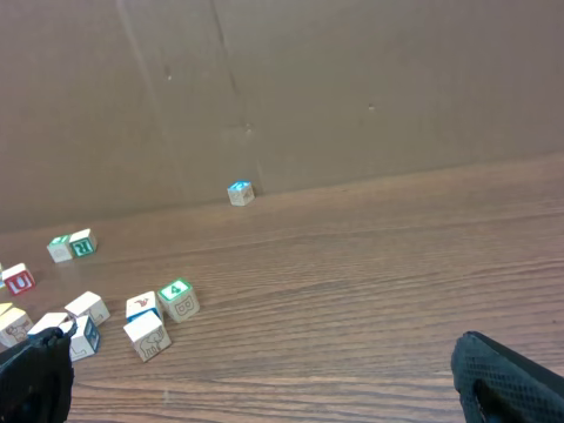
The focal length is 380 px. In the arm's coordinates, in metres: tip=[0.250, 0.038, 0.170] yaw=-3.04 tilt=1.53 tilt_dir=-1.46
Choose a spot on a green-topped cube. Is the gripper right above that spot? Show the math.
Green-topped cube: at (178, 297)
Spot straight below the gripper: below the image
Error right in the image: about -0.134 m
Error up in the image: about 0.234 m
Image right, in the arm's axes = (cos(yaw), sin(yaw)) = (cos(-3.04), sin(-3.04)) = (-0.995, -0.101)
Image up, in the arm's axes = (-sin(yaw), cos(yaw)) = (0.101, -0.995)
Move = error right * image right + error up * image up = -0.134 * (-0.995, -0.101) + 0.234 * (0.101, -0.995) = (0.157, -0.219) m
Goal = tip + move = (0.250, 0.038) + (0.157, -0.219) = (0.407, -0.181) m
Length of the move = sqrt(0.157^2 + (-0.219)^2) = 0.269 m
Lined up (within 0.02 m)? 0.269 >= 0.02, so no
